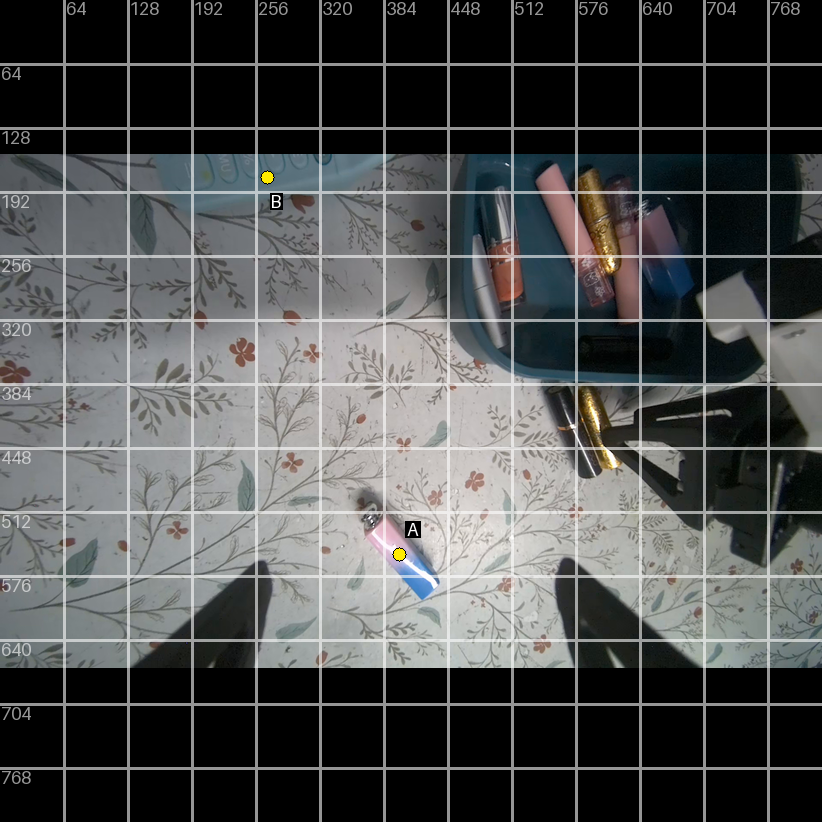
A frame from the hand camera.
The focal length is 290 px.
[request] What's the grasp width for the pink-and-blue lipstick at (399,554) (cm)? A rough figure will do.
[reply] 2cm
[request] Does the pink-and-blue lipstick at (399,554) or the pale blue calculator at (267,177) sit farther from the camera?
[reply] the pink-and-blue lipstick
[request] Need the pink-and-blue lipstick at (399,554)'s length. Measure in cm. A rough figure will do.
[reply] 8cm
